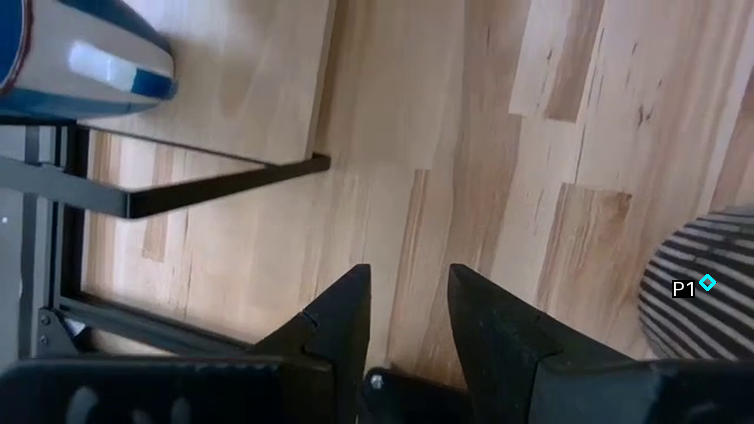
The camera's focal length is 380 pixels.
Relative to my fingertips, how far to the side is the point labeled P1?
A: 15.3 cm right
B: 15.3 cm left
A
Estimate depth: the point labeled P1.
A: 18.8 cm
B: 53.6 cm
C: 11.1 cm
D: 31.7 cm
A
